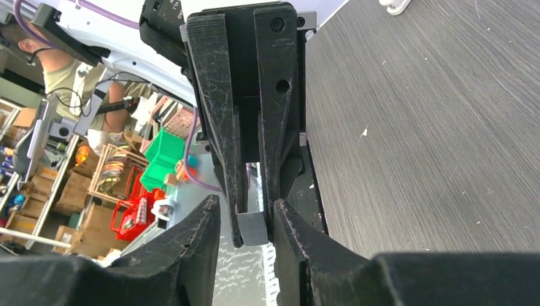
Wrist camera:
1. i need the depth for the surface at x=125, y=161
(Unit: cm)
335.9 cm.
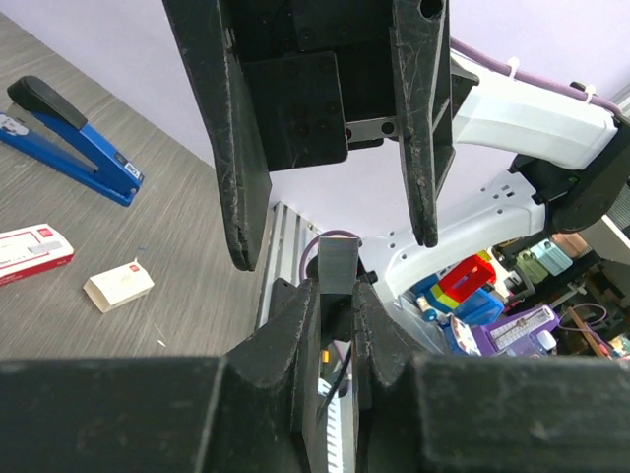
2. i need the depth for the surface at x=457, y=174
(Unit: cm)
73.2 cm.
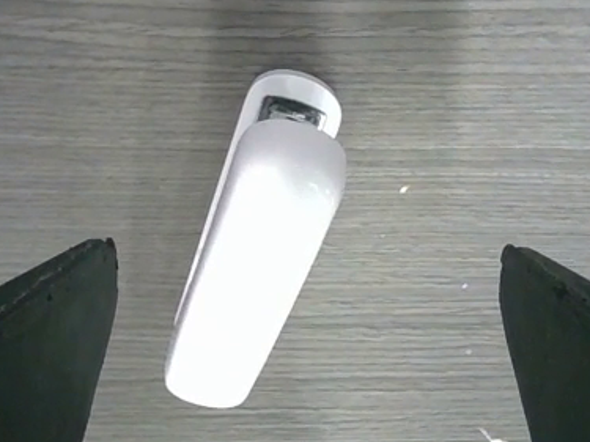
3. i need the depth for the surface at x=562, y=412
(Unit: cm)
11.0 cm.
